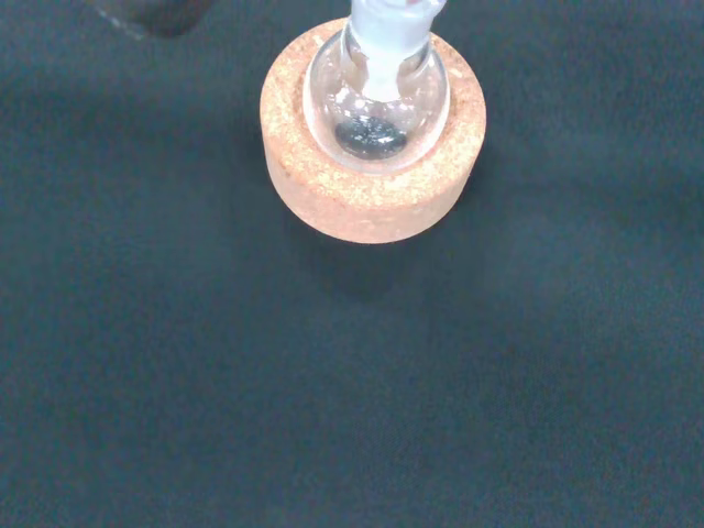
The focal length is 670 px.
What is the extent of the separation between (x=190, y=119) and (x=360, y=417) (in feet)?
0.429

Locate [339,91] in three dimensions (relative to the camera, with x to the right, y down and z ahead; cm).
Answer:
(-0.5, -5.7, 22.1)

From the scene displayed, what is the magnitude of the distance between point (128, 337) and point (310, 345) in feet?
0.202

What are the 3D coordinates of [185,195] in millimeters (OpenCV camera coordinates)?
(-63, -26, 249)

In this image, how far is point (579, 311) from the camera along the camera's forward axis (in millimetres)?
243

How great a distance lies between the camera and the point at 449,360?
0.233 meters

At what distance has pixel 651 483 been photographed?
22.3 centimetres

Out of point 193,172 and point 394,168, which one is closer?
point 394,168

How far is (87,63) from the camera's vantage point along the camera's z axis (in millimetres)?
266

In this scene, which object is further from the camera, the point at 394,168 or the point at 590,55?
the point at 590,55

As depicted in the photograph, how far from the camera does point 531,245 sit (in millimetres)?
251

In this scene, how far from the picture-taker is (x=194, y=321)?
23.2 centimetres

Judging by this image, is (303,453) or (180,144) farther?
(180,144)

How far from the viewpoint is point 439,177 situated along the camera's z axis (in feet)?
0.744

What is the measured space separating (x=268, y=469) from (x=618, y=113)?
0.194 meters

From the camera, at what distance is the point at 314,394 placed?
226 millimetres

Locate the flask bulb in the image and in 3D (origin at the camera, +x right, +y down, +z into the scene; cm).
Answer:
(376,101), at (0.7, -5.3, 21.8)

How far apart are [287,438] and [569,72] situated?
0.186 m
